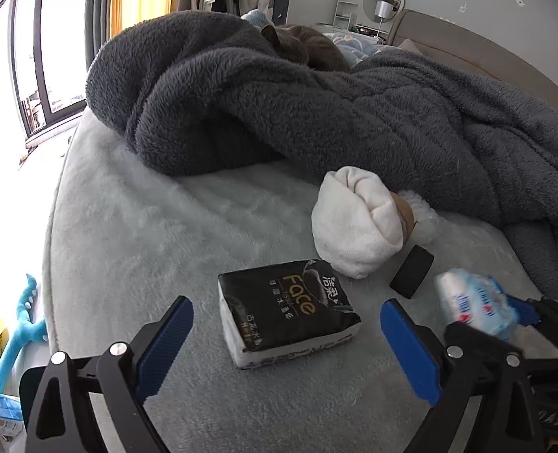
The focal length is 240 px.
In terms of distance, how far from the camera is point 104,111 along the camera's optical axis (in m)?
0.207

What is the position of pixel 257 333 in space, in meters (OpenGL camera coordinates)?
(-0.010, -0.051, -0.107)

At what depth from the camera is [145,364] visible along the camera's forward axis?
6.3cm

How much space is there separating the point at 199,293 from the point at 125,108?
220 millimetres

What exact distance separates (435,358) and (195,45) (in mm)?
298

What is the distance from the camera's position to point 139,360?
0.206 feet

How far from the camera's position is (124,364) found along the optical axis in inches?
2.33

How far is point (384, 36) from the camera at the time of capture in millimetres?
1376

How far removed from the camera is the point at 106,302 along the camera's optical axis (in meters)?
0.121

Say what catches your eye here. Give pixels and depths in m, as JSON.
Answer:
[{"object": "black tissue pack", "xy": [287, 314], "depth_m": 0.118}]

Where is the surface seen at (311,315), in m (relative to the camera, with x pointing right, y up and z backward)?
(0.017, -0.046, -0.118)

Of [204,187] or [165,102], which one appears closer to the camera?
[165,102]

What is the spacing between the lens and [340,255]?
0.503 feet

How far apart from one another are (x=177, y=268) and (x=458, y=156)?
303 mm

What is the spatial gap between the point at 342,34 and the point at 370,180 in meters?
0.811

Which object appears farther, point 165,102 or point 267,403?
point 165,102

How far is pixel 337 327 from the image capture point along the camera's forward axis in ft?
0.377

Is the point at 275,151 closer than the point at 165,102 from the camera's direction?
No
